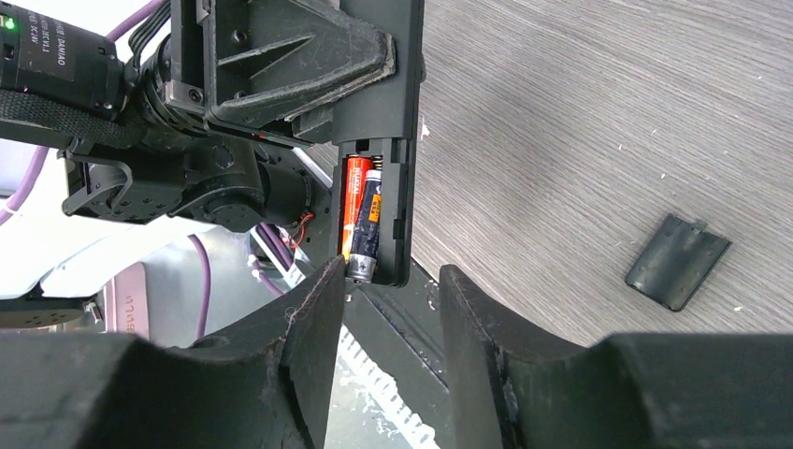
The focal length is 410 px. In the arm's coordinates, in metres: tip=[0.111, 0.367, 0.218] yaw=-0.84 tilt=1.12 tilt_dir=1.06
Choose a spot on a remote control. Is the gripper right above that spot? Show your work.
Remote control: at (397, 122)
Going straight down, the gripper lands at: (393, 271)
Gap right in the image ≈ 0.007 m
Gap up in the image ≈ 0.054 m
Image right, in the arm's axes = (cos(yaw), sin(yaw)) = (cos(-0.84), sin(-0.84)) = (0.667, -0.745)
Image up, in the arm's axes = (-sin(yaw), cos(yaw)) = (0.745, 0.667)
Move = gap right × image right + gap up × image up = 0.007 × (0.667, -0.745) + 0.054 × (0.745, 0.667) = (0.045, 0.031) m
New position = tip + move = (0.111, 0.367) + (0.045, 0.031) = (0.156, 0.398) m
Length of the move = √(0.045² + 0.031²) = 0.055 m
Lined up (within 0.02 m)? 0.055 ≥ 0.02, so no
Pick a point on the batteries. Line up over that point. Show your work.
Batteries: at (361, 220)
Going straight down, the gripper lands at: (393, 271)
Gap right in the image ≈ -0.010 m
Gap up in the image ≈ 0.019 m
Image right, in the arm's axes = (cos(yaw), sin(yaw)) = (cos(-0.84), sin(-0.84)) = (0.667, -0.745)
Image up, in the arm's axes = (-sin(yaw), cos(yaw)) = (0.745, 0.667)
Move = gap right × image right + gap up × image up = -0.010 × (0.667, -0.745) + 0.019 × (0.745, 0.667) = (0.007, 0.020) m
New position = tip + move = (0.111, 0.367) + (0.007, 0.020) = (0.118, 0.387) m
Length of the move = √(0.007² + 0.020²) = 0.021 m
Lined up already (within 0.02 m)? 0.021 ≥ 0.02, so no
